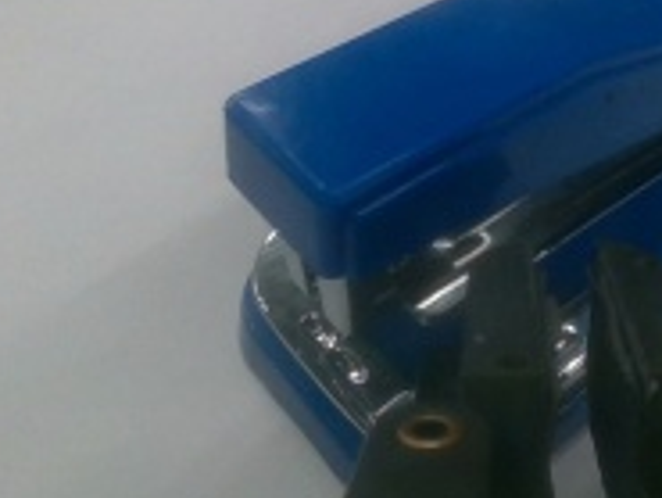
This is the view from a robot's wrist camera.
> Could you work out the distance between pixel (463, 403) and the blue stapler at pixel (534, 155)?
roughly 3.7 centimetres
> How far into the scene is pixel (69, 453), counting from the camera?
roughly 13.1 centimetres
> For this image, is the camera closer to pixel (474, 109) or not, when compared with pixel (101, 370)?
yes
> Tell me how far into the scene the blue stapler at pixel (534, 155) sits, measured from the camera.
roughly 9.5 centimetres
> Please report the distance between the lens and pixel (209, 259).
roughly 15.2 centimetres
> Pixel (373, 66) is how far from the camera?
roughly 9.3 centimetres
